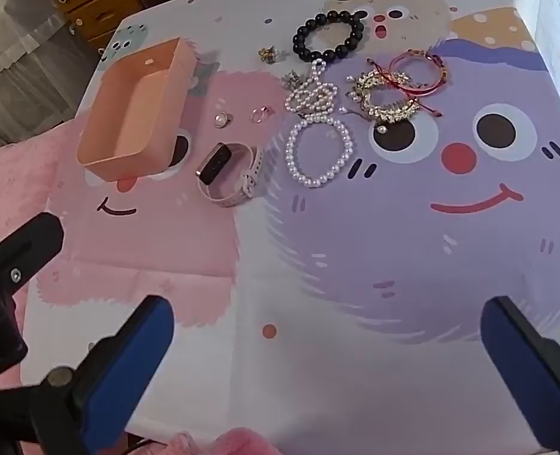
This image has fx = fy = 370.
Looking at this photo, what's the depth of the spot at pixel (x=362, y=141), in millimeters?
Approx. 336 mm.
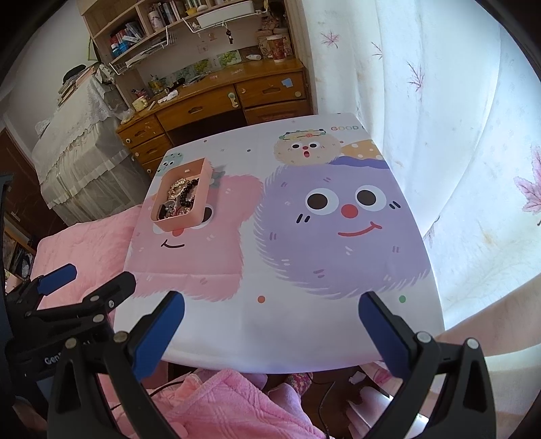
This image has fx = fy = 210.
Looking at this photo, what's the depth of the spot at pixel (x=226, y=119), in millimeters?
Approx. 1006 mm.
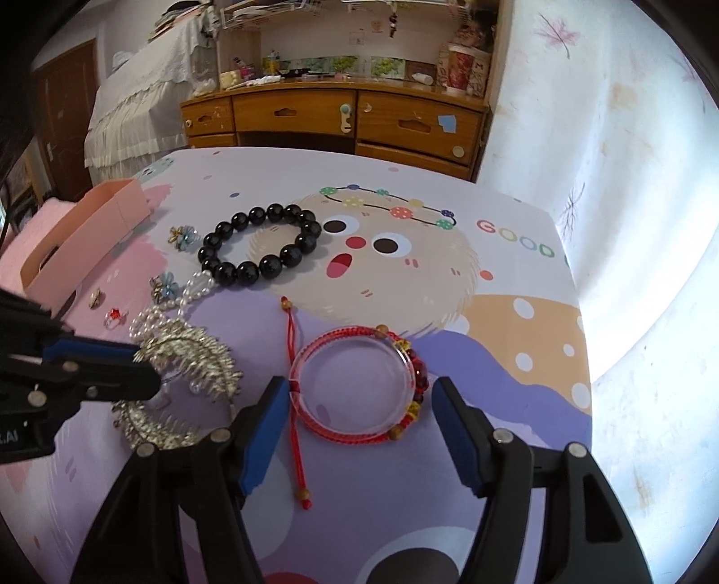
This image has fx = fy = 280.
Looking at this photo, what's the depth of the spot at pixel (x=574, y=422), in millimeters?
Approx. 114 mm.
